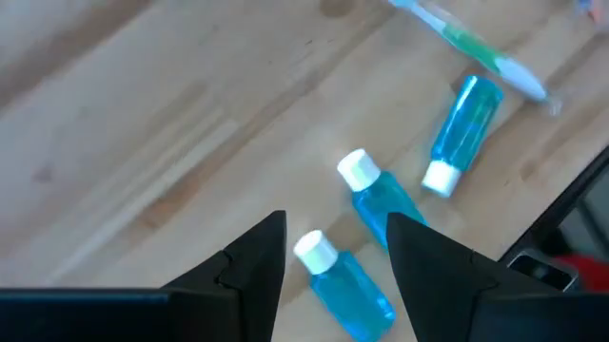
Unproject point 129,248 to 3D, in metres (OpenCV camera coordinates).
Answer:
(-0.108, 0.046, 0.186)

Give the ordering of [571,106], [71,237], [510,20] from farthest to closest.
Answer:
1. [571,106]
2. [510,20]
3. [71,237]

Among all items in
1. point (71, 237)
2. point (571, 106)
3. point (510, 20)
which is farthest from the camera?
point (571, 106)

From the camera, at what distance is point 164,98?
18.4cm

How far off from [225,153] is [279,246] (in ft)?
0.397

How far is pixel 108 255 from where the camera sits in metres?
0.183

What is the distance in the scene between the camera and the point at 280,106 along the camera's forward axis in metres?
0.204

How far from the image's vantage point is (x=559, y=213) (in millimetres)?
280

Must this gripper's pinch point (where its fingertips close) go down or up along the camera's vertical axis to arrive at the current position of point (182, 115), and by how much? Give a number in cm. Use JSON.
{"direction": "up", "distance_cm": 5.5}

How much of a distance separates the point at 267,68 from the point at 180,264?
138 millimetres

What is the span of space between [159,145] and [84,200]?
5.2cm

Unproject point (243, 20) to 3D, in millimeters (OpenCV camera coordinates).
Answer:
(-40, -96, 192)

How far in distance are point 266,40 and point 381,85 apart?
3.38 inches

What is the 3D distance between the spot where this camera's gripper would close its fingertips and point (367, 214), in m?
0.108

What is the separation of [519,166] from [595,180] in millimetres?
92

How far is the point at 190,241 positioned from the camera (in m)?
0.196

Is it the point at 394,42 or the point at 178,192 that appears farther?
the point at 394,42

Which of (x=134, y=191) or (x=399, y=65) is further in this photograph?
(x=399, y=65)

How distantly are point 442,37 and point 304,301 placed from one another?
22.0 centimetres

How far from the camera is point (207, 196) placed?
19.6 cm

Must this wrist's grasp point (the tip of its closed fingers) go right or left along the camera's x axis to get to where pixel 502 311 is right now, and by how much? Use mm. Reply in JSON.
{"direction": "right", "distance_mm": 22}

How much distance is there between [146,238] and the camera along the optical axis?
18.8cm

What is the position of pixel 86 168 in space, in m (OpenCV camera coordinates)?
(-0.127, -0.003, 0.176)

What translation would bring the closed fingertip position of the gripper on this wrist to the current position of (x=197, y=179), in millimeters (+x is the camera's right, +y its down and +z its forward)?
(-79, -16, 84)

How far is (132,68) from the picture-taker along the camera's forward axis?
0.178 m

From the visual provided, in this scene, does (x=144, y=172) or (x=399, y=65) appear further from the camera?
(x=399, y=65)

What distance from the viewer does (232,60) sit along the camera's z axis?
192mm
